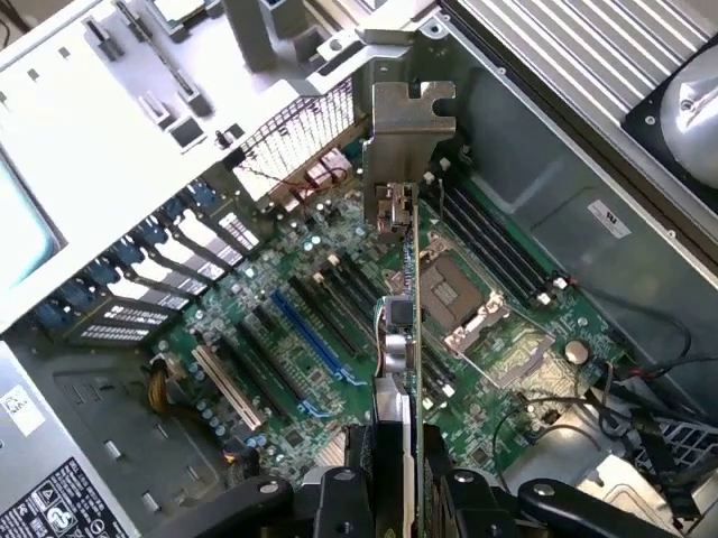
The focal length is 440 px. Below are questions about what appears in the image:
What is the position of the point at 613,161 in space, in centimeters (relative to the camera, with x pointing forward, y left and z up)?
(25.7, -15.0, 6.6)

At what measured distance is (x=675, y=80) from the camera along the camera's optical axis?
0.434 metres

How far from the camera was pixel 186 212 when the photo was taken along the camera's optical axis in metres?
0.301

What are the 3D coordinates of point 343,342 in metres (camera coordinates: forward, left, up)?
(0.382, 0.012, -0.059)

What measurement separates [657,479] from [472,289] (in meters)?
0.190

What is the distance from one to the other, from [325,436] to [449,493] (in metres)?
0.297

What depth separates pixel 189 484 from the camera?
0.304m

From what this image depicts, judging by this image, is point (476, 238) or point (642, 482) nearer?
point (642, 482)

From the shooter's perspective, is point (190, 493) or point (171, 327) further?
point (171, 327)

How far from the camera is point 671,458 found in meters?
0.317

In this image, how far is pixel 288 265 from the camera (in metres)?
0.407

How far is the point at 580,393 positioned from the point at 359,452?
32.3 cm

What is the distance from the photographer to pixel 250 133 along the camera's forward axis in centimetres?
26.5

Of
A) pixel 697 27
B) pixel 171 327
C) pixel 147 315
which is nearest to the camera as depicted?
pixel 147 315

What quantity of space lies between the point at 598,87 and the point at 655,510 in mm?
393

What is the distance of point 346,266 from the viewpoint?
0.400 metres

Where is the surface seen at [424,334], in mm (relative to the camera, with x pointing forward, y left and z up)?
(390, -59, -53)

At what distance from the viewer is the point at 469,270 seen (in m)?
0.400

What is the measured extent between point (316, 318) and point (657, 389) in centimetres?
30.9

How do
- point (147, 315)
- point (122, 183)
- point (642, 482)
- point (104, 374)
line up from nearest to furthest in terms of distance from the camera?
point (642, 482), point (104, 374), point (147, 315), point (122, 183)

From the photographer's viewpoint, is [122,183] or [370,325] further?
[122,183]

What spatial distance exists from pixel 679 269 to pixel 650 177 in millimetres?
224

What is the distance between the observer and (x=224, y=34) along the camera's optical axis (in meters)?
0.463
